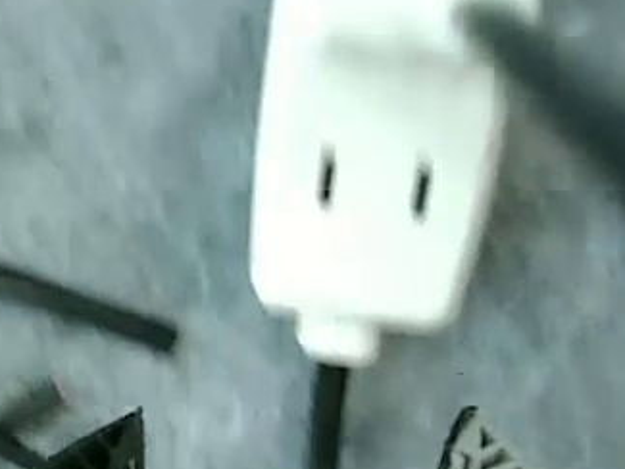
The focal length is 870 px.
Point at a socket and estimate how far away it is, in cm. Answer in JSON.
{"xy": [389, 141], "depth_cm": 10.7}
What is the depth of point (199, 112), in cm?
12.9
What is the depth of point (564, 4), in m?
0.118
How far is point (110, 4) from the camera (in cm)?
12.6
